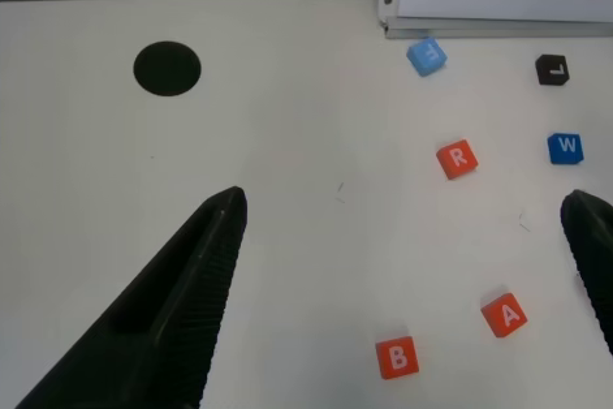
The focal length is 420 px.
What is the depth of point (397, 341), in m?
0.351
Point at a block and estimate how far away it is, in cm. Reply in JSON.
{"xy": [395, 351], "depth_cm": 34.9}
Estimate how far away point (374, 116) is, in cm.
41.9
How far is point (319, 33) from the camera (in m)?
0.430
